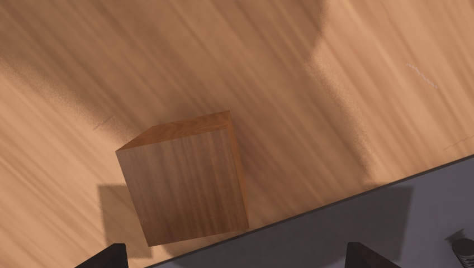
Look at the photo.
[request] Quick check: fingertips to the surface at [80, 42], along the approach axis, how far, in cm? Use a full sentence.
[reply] Counting only the direction the gripper points, the surface at [80, 42] is ahead of the jaw tips by 1.2 cm.
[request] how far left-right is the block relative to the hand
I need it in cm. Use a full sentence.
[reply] The off-center distance of the block from the gripper centerline is 1.5 cm to the left.
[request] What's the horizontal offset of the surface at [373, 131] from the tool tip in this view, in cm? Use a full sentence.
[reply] The left/right displacement of the surface at [373, 131] relative to the tool tip is 5.9 cm to the right.
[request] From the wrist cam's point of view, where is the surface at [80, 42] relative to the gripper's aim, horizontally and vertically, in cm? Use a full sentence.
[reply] To line the gripper up with the surface at [80, 42], it should move 6.1 cm to the left and 8.9 cm up.
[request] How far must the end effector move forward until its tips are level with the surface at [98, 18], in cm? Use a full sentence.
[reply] The fingertips would draw even with the surface at [98, 18] after a forward move of 1.2 cm.
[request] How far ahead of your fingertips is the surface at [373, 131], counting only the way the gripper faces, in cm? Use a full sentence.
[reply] Measured along the approach axis, the fingertips are short of the surface at [373, 131] by 1.2 cm.
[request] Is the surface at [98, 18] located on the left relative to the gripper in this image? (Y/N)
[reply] Y
